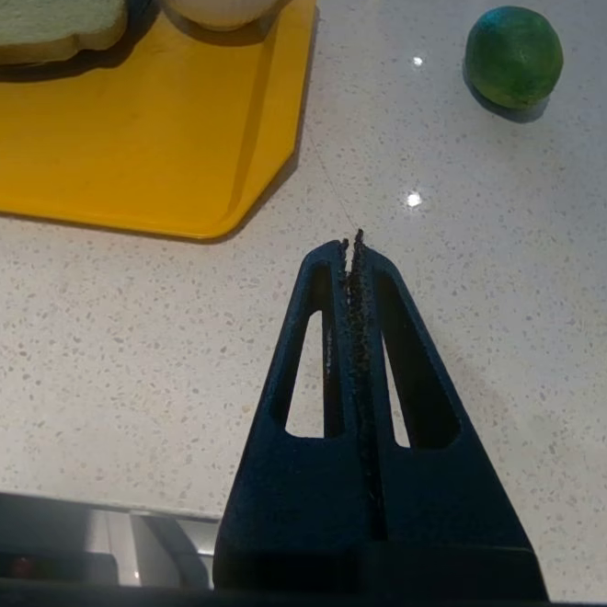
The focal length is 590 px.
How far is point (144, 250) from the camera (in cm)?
38.6
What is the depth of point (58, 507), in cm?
32.4
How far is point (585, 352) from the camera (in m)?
0.378
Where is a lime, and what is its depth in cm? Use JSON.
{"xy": [512, 44], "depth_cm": 41.6}
